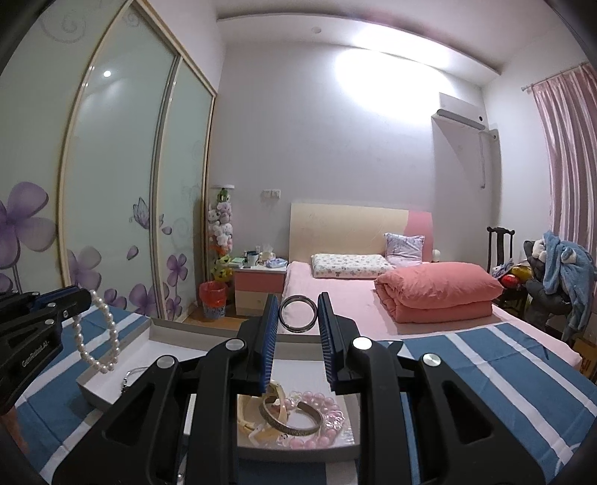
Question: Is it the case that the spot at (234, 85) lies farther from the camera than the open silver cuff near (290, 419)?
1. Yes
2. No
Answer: 1.

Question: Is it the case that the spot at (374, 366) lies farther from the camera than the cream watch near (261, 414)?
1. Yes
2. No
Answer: 2.

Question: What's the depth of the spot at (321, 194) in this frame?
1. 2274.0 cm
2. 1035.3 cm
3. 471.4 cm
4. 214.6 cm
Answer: 4.

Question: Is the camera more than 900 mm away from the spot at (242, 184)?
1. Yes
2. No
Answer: 1.

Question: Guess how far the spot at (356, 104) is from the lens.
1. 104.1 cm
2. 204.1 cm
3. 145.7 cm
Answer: 2.

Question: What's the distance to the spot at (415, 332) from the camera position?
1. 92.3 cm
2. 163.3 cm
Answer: 1.

